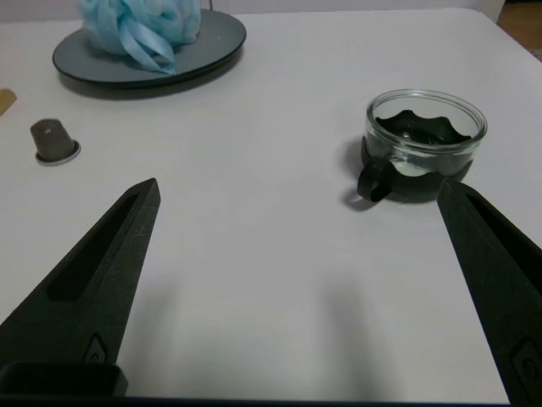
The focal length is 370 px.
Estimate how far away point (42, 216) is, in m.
0.258
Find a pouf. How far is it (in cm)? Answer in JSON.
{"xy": [142, 22], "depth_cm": 39.2}
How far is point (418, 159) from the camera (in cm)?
23.2
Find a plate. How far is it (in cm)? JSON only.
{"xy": [218, 39], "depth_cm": 48.0}
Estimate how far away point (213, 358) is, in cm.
17.8
